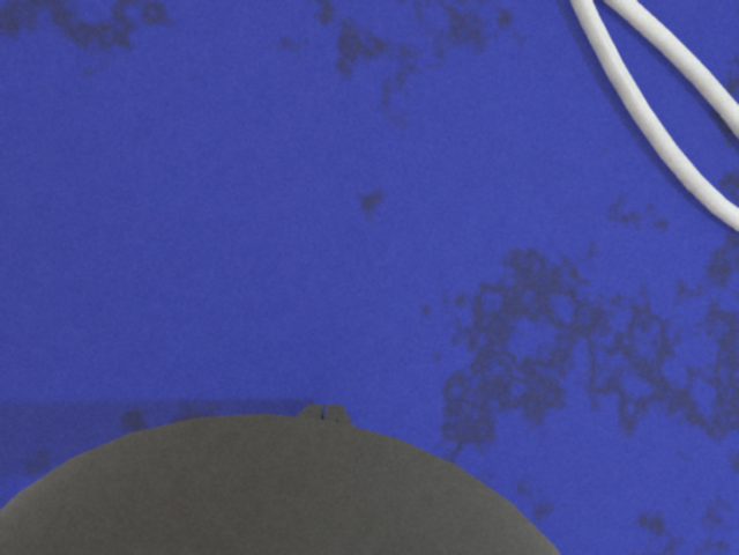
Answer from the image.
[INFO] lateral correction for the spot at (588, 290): 7.5 centimeters to the right
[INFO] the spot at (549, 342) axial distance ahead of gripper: 2.3 centimeters
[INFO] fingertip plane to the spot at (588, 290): 3.0 centimeters
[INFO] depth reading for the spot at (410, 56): 16.7 centimeters
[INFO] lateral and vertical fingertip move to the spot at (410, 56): 2.2 centimeters to the right, then 9.1 centimeters up
